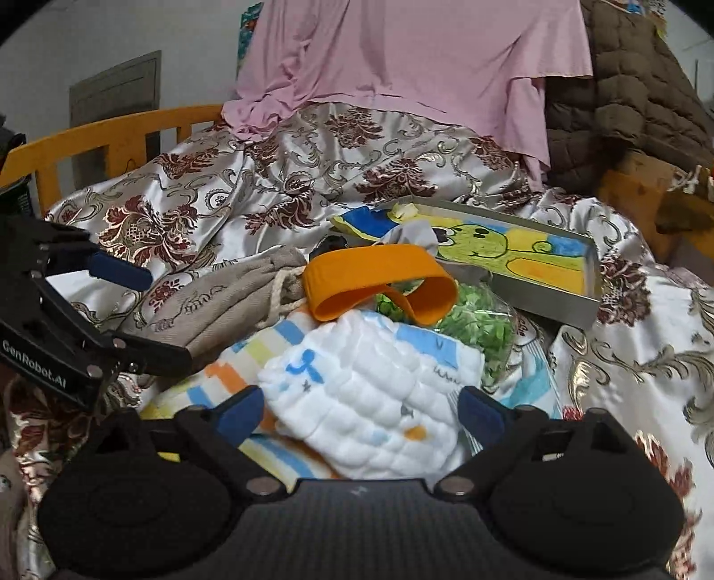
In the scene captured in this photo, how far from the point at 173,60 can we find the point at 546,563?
183.1 cm

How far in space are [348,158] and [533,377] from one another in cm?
64.5

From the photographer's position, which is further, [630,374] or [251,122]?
[251,122]

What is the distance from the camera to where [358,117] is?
2.504 feet

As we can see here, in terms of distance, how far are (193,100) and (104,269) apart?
4.789ft

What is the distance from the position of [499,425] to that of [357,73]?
1.205 m

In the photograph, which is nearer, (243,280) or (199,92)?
(243,280)

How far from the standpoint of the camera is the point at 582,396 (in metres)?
0.230

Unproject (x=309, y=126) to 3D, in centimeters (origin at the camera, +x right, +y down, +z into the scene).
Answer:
(-13.7, -48.0, 76.2)

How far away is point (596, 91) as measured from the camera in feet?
1.752

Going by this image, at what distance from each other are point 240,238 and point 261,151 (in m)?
0.399

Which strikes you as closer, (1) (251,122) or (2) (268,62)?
(1) (251,122)

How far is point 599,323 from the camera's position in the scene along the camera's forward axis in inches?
12.36

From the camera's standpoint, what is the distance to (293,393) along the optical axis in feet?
0.544

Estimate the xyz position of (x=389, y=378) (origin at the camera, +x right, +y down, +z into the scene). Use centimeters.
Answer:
(1.5, 3.7, 17.7)

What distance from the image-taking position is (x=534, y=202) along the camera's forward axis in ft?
2.248

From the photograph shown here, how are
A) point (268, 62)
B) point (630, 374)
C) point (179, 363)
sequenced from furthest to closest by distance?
point (268, 62), point (630, 374), point (179, 363)

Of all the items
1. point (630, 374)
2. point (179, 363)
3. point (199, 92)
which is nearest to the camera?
point (179, 363)

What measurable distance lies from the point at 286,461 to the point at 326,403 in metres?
0.046

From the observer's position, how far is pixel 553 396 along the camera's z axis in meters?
0.177

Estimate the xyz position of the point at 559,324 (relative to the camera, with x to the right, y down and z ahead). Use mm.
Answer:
(215, 15, 314)

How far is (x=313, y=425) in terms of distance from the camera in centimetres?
16.2

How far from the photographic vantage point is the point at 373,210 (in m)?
0.512
